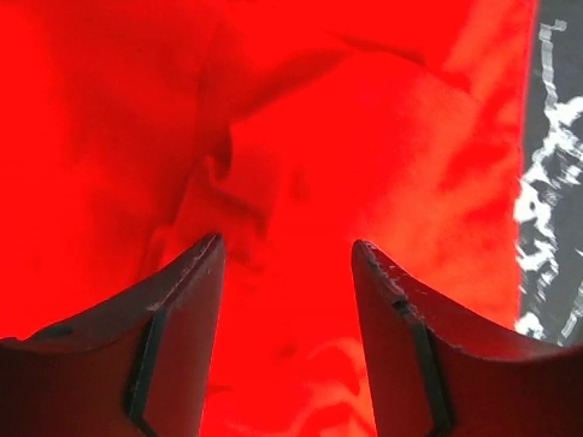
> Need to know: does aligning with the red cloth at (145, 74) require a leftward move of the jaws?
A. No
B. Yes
B. Yes
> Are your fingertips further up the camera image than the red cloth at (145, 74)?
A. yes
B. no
B. no
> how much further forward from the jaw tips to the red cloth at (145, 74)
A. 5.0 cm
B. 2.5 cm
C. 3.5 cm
C. 3.5 cm
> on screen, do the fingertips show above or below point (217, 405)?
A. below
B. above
B. above
